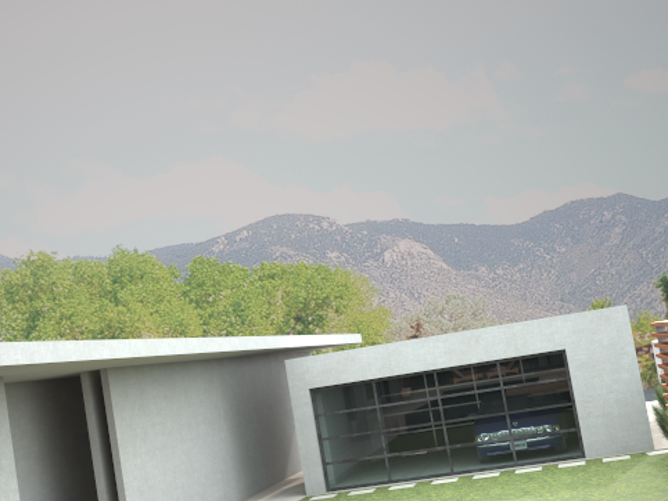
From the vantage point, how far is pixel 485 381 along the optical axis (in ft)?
80.3

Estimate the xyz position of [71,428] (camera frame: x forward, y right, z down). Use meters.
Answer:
(21.34, -4.64, 3.15)

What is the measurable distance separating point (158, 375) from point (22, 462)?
3.42 meters

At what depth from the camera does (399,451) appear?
24.7m

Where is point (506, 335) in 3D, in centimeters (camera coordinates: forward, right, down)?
(2431, 335, 167)

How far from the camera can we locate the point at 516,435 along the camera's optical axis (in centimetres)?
2431

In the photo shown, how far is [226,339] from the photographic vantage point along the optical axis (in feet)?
69.7

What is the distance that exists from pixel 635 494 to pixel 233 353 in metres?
8.63

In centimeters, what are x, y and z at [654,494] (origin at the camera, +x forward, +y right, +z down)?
(1746, 443, 340)

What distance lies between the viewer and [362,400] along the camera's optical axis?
81.7ft

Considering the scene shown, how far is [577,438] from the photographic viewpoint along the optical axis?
79.0ft

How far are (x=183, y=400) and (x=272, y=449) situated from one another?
6.18m

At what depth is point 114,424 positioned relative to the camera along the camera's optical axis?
19469mm

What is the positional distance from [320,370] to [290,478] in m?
5.63

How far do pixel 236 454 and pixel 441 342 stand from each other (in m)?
5.04

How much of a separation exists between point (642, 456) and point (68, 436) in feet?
34.3

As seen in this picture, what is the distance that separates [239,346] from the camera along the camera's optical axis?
865 inches

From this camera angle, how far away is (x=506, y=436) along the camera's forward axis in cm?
2434
